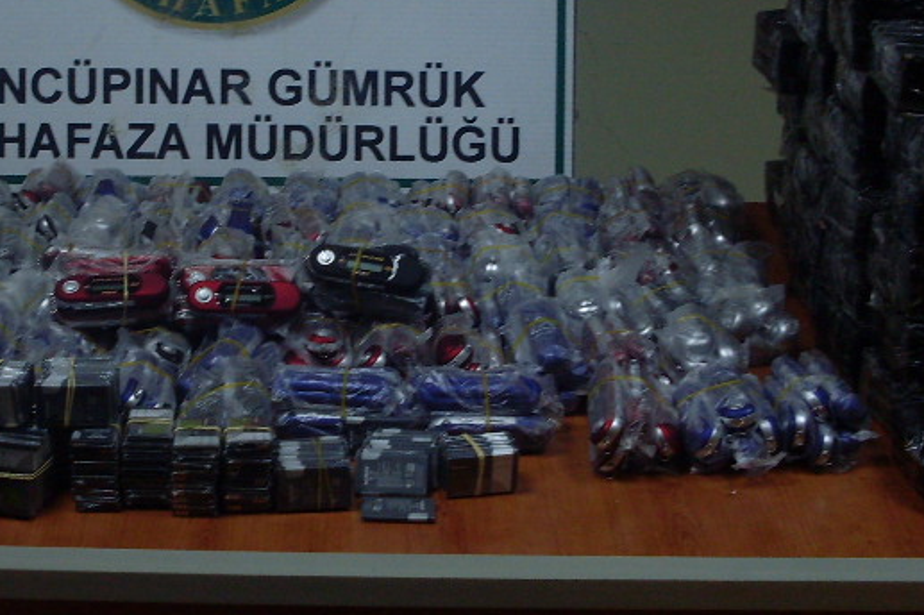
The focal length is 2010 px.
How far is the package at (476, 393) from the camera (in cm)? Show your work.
Opposite edges: (412, 391), (555, 392)
Real span: about 10.6 cm
Apparent span = sqrt((555 - 412)^2 + (392 - 391)^2) = 143 px
Depth = focal length * real span / apparent span = 2010 * 10.6 / 143 = 149.0 cm
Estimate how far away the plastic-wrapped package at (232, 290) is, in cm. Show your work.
Opposite edges: (177, 291), (303, 291)
Real span: about 10.6 cm
Apparent span = 303 - 177 = 126 px
Depth = focal length * real span / apparent span = 2010 * 10.6 / 126 = 169.1 cm
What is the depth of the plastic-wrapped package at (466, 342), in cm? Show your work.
Opposite edges: (428, 343), (501, 343)
Real span: about 6.0 cm
Apparent span = 501 - 428 = 73 px
Depth = focal length * real span / apparent span = 2010 * 6.0 / 73 = 165.2 cm
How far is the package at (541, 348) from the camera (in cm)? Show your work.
Opposite edges: (518, 298), (571, 401)
Real span: about 9.8 cm
Apparent span = sqrt((571 - 518)^2 + (401 - 298)^2) = 116 px
Depth = focal length * real span / apparent span = 2010 * 9.8 / 116 = 169.8 cm
